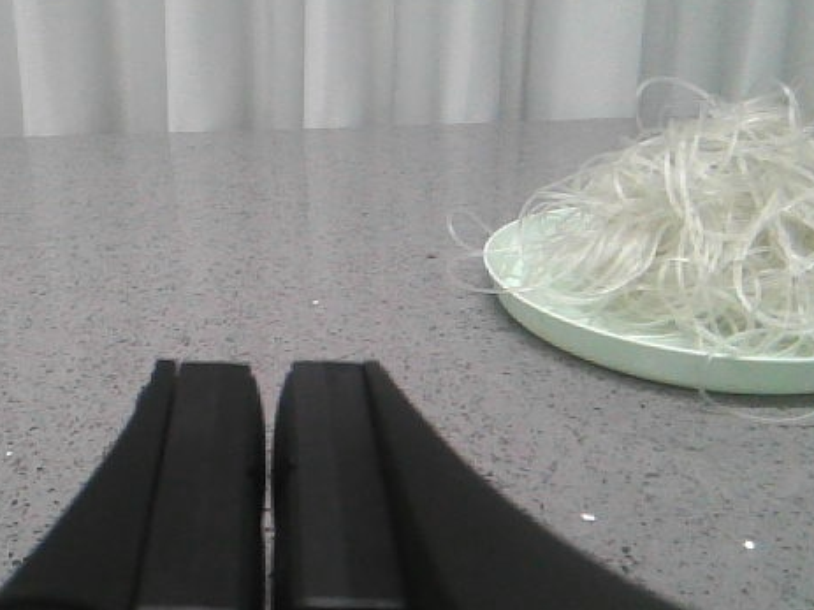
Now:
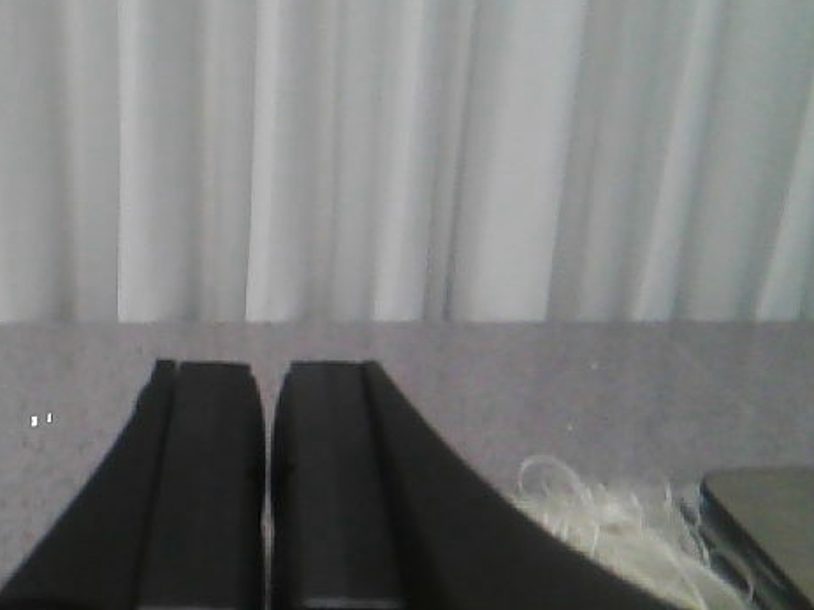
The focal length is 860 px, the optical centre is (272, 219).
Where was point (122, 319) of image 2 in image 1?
[172, 129]
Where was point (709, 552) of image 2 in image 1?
out of view
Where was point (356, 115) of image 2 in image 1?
out of view
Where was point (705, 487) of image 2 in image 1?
out of view
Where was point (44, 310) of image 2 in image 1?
[91, 125]
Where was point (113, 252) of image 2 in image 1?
[159, 55]
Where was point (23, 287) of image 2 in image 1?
[67, 98]
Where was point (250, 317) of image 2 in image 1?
[308, 124]
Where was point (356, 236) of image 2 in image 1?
[420, 31]
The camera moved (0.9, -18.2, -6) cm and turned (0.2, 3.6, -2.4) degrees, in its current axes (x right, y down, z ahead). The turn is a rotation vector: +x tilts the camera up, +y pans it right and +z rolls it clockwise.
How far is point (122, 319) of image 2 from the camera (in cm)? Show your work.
Match in image 1: (172, 129)
Lens distortion: small
Corrected for the turn = (172, 129) rotated by (-0.2, -3.6, 2.4) degrees = (121, 126)
Shift in y = 126 − 319 = -193 px
Pixels from centre = 126 − 219 = -93 px
Depth = (focal length × move down − pixels from centre × move ahead) / shift = (860 × (-18.2) − (-93) × (-6)) / (-193) = (-15652 − 558) / (-193) = -16210 / (-193) = 84.0 cm
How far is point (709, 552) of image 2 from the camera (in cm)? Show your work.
Match in image 1: out of view, so can't triangulate
Estimated depth ≈ 54.2 cm
